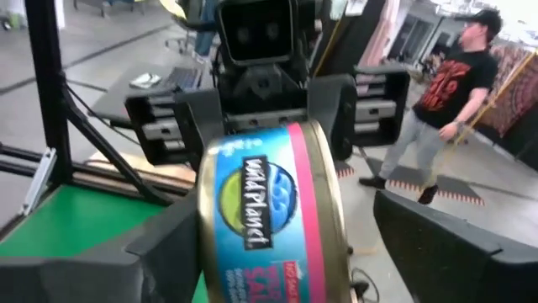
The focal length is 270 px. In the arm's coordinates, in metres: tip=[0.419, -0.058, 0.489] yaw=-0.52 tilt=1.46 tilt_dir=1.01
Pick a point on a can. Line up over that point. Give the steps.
Can: pixel (261, 209)
Spot straight below the gripper: (299, 199)
Offset right in the image ≈ -0.017 m
Offset up in the image ≈ -0.020 m
Image right, in the arm's axes = (cos(yaw), sin(yaw)) = (cos(-0.52), sin(-0.52)) = (0.868, -0.497)
Image up, in the arm's axes = (-sin(yaw), cos(yaw)) = (0.497, 0.868)
Move = offset right × image right + offset up × image up = -0.017 × (0.868, -0.497) + (-0.020) × (0.497, 0.868) = (-0.025, -0.009) m
New position = tip + move = (0.419, -0.058) + (-0.025, -0.009) = (0.394, -0.067) m
Length of the move = √((-0.025)² + (-0.009)²) = 0.027 m
Already lined up (within 0.02 m)? 0.027 ≥ 0.02, so no
